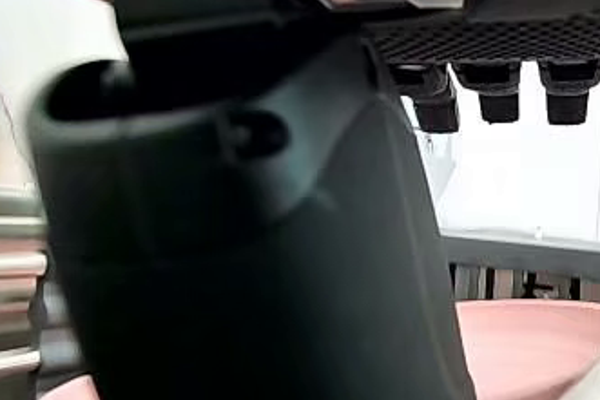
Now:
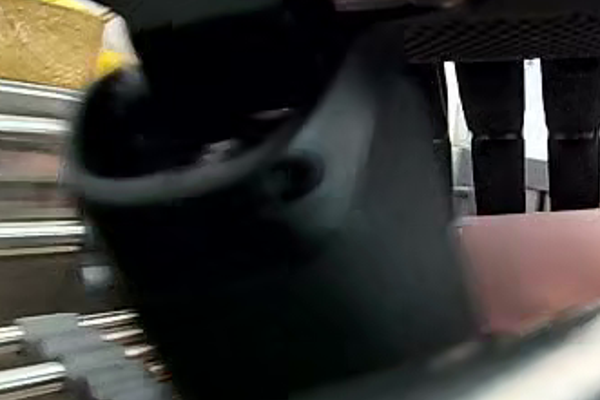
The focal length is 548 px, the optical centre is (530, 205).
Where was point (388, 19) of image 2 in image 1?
on the gripper
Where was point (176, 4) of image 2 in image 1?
on the gripper
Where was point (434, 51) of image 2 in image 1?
on the gripper
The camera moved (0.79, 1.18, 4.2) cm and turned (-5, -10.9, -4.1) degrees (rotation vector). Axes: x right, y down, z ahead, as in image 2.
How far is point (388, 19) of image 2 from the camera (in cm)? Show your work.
Match in image 1: it moves with the camera, so can't triangulate
Depth ≈ 6.4 cm
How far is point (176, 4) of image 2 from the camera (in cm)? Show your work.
Match in image 1: it moves with the camera, so can't triangulate
Depth ≈ 5.6 cm
